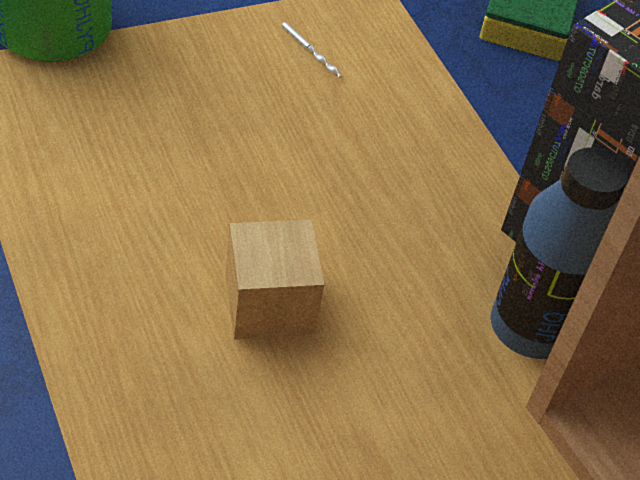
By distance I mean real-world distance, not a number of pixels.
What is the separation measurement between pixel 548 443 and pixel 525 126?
242mm

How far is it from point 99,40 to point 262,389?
0.280m

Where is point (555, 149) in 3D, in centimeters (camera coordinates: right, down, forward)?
(12.9, -5.0, 65.0)

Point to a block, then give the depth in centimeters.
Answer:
(273,279), 61.9 centimeters

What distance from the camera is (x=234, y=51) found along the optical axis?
0.798 meters

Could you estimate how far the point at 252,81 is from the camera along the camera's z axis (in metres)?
0.781

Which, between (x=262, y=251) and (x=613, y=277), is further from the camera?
(x=262, y=251)

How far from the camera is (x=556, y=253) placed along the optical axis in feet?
1.956

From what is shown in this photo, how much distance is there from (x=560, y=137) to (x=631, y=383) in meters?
0.139

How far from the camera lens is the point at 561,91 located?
0.626m

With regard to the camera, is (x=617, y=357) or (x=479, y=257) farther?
(x=479, y=257)

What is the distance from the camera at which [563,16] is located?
82.0 cm

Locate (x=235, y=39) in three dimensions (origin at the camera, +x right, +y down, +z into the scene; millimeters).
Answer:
(-58, -137, 806)

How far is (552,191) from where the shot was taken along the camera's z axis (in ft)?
1.962

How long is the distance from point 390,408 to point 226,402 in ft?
0.286

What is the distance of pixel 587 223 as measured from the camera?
1.921ft

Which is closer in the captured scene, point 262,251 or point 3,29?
point 262,251

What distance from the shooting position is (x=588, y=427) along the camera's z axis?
0.621 meters
